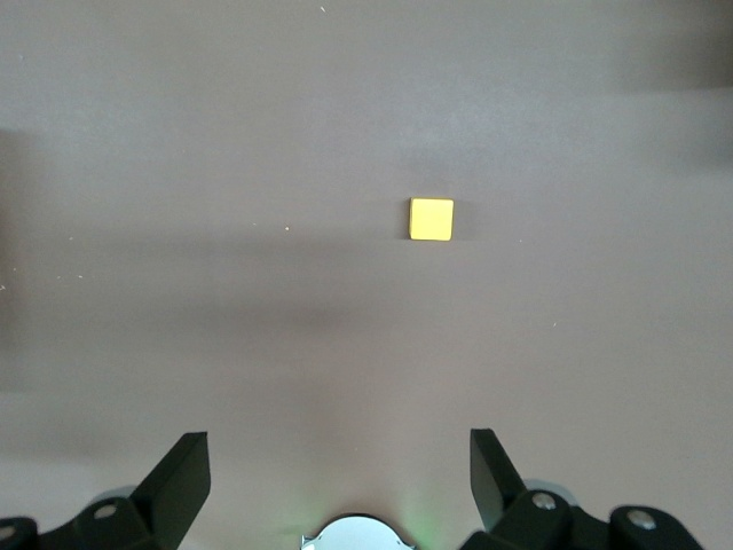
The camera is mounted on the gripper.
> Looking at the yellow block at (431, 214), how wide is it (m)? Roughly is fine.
0.05 metres.
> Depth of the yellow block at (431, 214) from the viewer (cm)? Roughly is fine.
54 centimetres.
